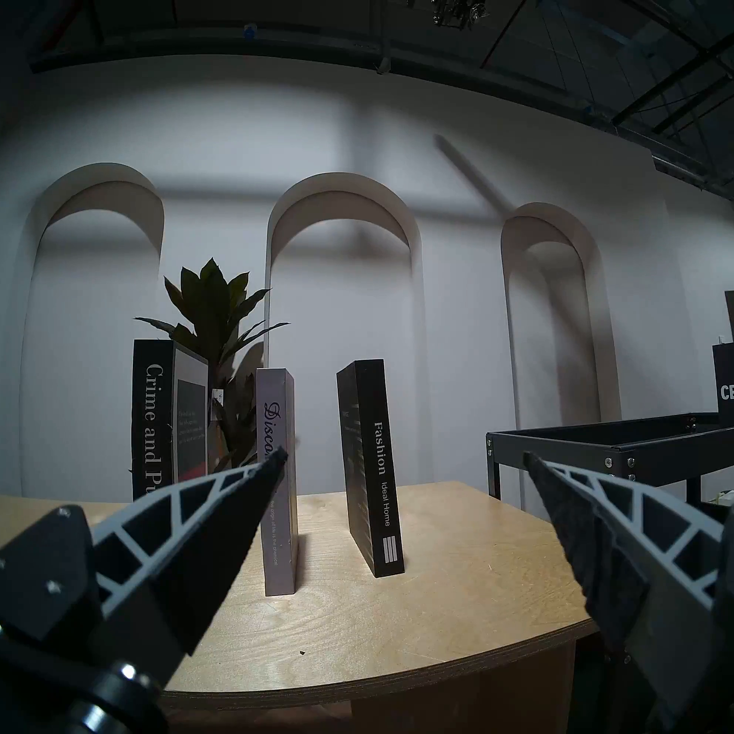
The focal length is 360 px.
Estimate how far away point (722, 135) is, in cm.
353.9
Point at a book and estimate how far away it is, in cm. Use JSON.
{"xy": [273, 380], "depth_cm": 37.4}
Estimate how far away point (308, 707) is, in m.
0.220
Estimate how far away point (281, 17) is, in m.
2.702
